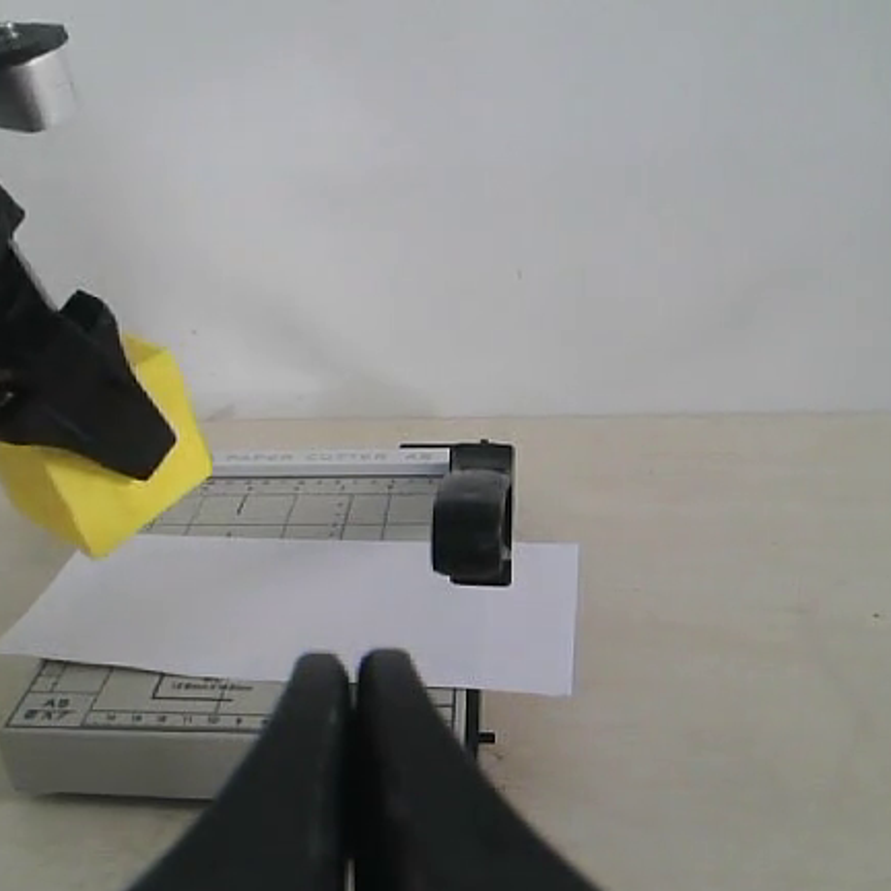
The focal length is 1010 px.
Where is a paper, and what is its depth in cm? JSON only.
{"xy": [199, 607], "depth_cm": 45.3}
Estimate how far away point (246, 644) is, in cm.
42.6
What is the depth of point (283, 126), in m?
0.635
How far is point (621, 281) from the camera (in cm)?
65.0
